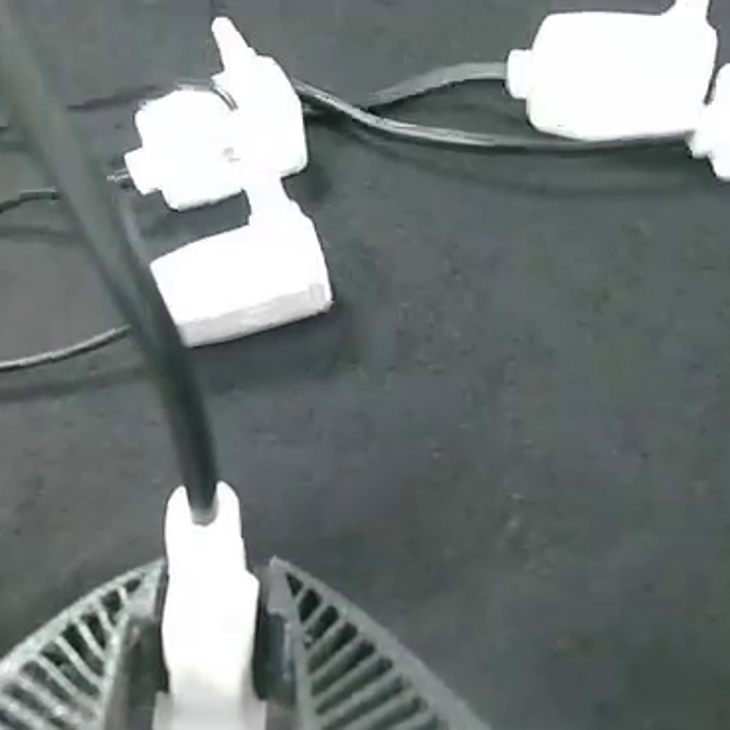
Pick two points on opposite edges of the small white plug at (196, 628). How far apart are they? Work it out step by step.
Real size ≈ 1.2 cm
Edge pixels: (163, 628), (254, 628)
Size in the image = 254 − 163 = 91 px
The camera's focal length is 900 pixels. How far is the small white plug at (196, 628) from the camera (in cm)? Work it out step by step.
Depth = focal length × real size / size in the image = 900 × 1.2 / 91 = 11.9 cm
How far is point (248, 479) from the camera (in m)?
0.253
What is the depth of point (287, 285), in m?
0.251
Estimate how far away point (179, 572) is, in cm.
12.2
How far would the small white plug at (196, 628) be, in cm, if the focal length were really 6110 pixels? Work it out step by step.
Depth = focal length × real size / size in the image = 6110 × 1.2 / 91 = 80.6 cm
